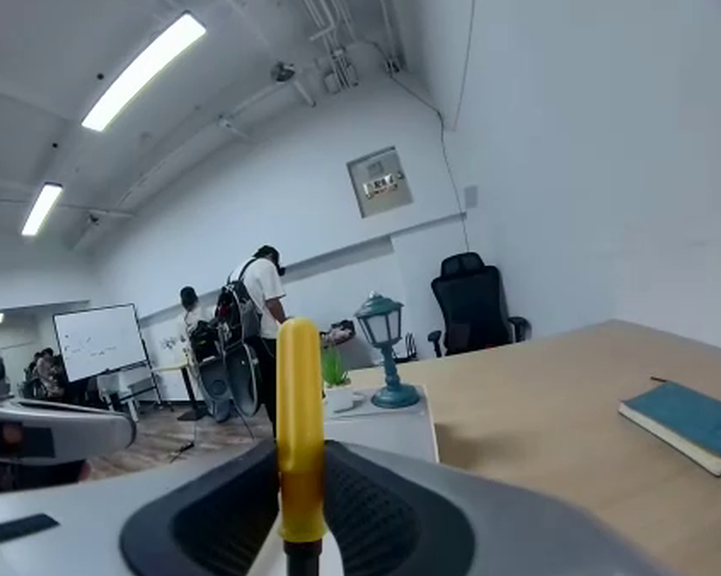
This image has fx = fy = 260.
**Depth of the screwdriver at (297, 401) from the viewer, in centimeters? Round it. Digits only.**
10

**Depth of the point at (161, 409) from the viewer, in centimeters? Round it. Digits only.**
283

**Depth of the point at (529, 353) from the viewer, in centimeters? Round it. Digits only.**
71

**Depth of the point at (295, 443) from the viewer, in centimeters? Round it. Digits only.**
9

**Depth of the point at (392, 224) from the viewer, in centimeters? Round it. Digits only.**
230

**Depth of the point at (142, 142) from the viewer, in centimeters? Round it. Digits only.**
207

